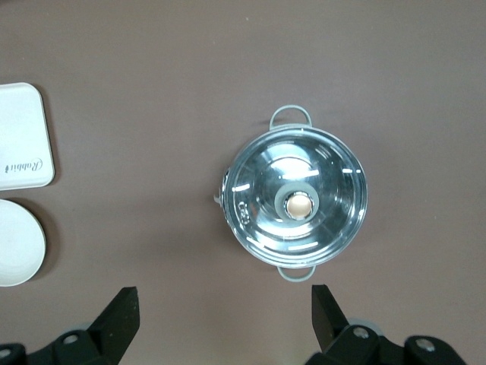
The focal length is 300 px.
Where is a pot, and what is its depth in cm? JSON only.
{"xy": [292, 199], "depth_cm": 44.2}
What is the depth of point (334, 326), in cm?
11.3
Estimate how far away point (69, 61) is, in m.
0.61
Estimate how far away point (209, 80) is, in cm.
60.2
